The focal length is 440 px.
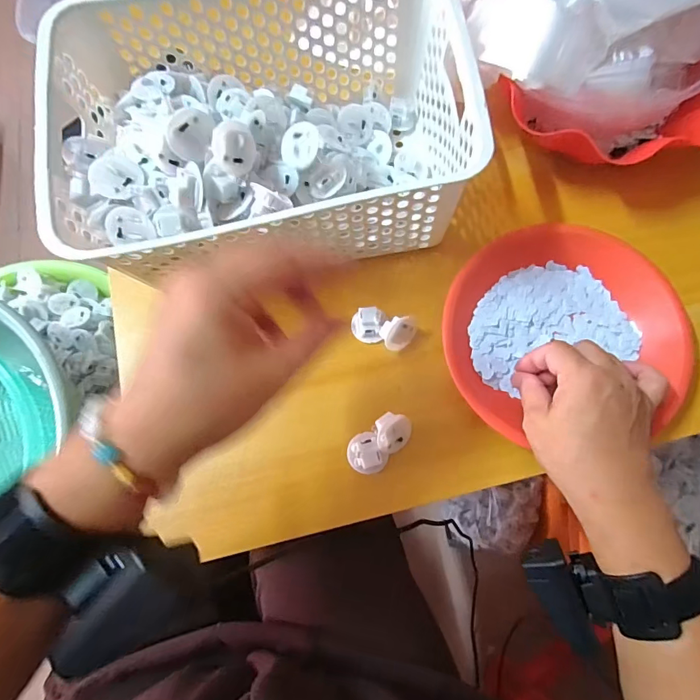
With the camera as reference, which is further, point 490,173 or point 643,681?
point 490,173

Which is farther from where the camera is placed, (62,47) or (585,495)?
(62,47)

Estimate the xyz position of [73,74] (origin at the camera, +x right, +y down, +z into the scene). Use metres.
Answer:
(-0.209, -0.209, 0.356)

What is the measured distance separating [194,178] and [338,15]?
0.205m

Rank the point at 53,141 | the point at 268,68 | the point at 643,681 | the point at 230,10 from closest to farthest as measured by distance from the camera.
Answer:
the point at 643,681 → the point at 53,141 → the point at 230,10 → the point at 268,68

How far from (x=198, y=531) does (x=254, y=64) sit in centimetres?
39.9

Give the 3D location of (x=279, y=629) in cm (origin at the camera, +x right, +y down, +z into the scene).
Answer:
(-5.6, 22.6, 35.0)

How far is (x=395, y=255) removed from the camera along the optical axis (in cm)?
40.4

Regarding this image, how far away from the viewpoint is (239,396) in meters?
0.205

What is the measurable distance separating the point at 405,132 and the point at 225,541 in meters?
0.405

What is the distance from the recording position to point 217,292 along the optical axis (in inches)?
7.73

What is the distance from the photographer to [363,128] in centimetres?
41.4

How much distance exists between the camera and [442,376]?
37.1 centimetres

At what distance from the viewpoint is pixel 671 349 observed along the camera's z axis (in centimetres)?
34.8

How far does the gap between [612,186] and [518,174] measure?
88mm

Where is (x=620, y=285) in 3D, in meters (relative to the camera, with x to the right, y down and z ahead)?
(0.235, -0.056, 0.373)

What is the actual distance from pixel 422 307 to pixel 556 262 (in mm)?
127

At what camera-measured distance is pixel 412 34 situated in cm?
39.7

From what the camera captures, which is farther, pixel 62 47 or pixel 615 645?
pixel 62 47

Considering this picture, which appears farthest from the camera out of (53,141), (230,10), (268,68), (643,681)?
(268,68)

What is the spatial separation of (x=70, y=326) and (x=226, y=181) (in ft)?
1.154

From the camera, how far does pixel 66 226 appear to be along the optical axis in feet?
1.032

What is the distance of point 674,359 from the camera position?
345mm
